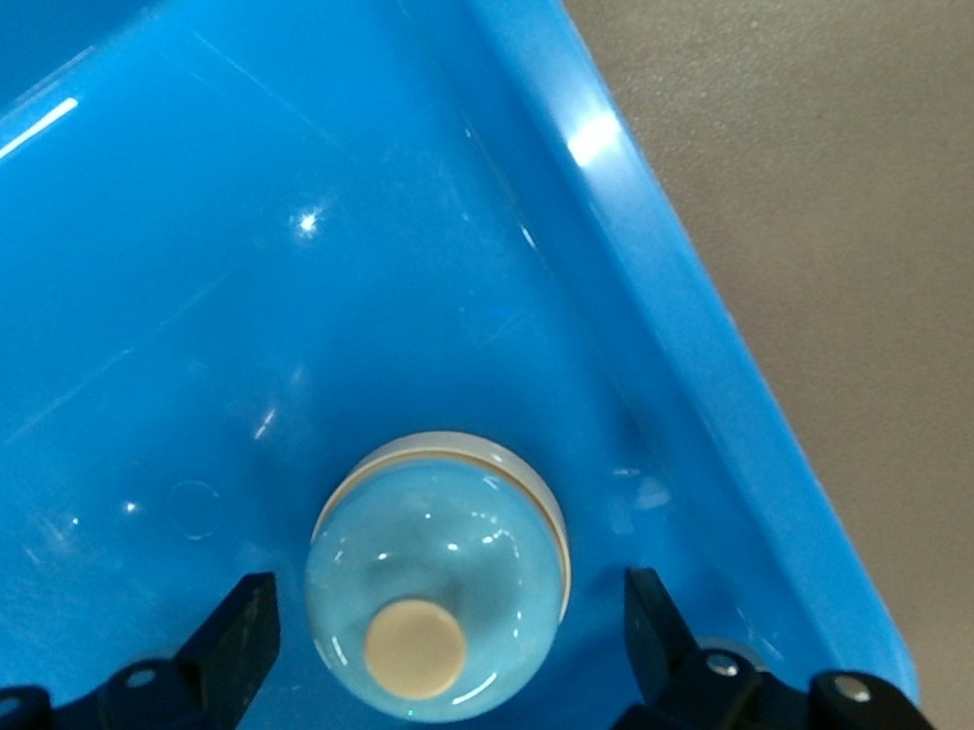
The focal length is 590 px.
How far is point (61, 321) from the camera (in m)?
0.151
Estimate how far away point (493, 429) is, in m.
0.147
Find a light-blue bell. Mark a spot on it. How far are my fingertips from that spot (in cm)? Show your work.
Where the fingertips would meet: at (451, 581), depth ≈ 16.4 cm
Light-blue bell: at (439, 592), depth ≈ 11.0 cm
Forward = object depth - fingertip depth = 11.0 - 16.4 = -5.4 cm
Right of the fingertips ≈ 0.1 cm
Down from the fingertips ≈ -1.7 cm
Distance = √(forward² + right² + down²) = √((-5.4)² + 0.1² + (-1.7)²) = 5.7 cm
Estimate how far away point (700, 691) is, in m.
0.097
